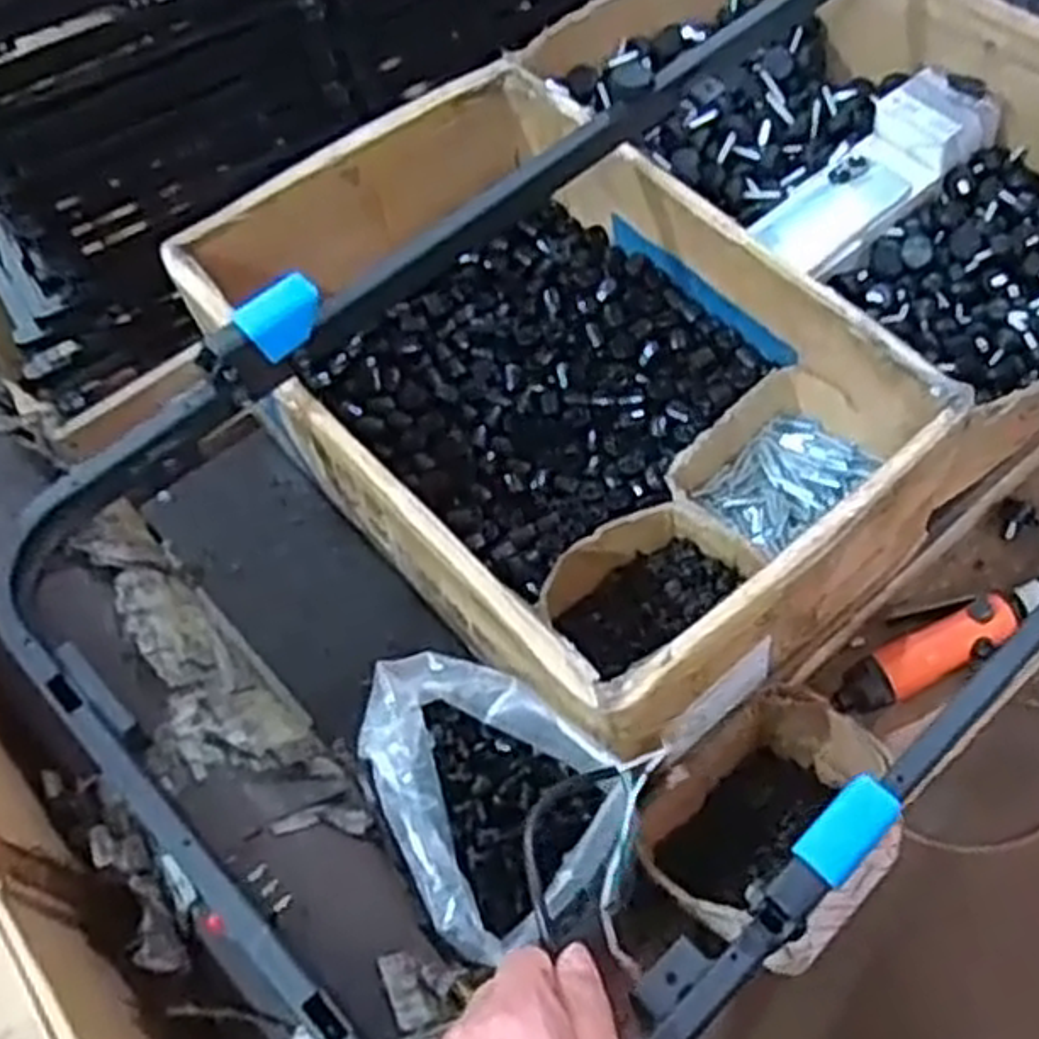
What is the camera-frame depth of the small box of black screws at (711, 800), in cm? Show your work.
Opposite edges: (860, 722), (694, 922)
True span across the line of sight ≈ 18.4 cm
Span in the image = √((860 − 694)² + (922 − 722)²) = 260 px
Focal length ≈ 1130 px
Depth = focal length × true span ÷ span in the image = 1130 × 18.4 ÷ 260 = 80.0 cm
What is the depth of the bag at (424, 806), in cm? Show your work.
Opposite edges: (406, 657), (533, 942)
True span across the line of sight ≈ 19.2 cm
Span in the image = √((533 − 406)² + (942 − 657)²) = 312 px
Depth = focal length × true span ÷ span in the image = 1130 × 19.2 ÷ 312 = 69.5 cm
